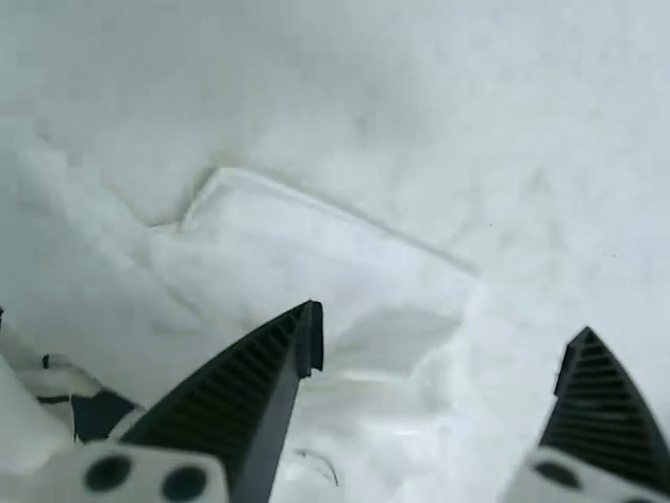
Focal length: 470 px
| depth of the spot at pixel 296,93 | 16.3 centimeters |
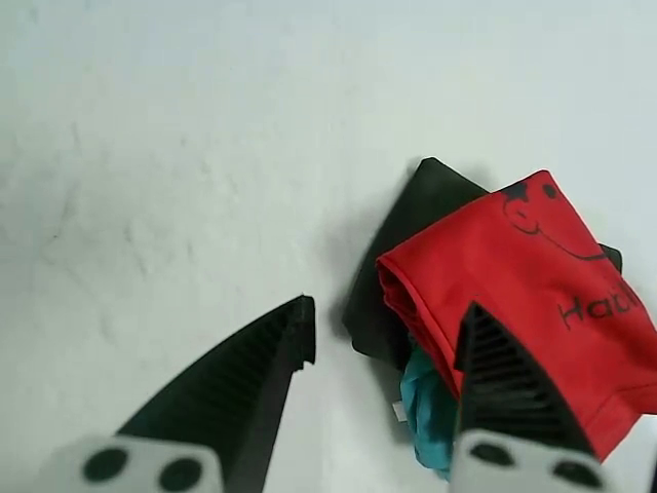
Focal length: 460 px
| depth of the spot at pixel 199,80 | 33.0 centimeters |
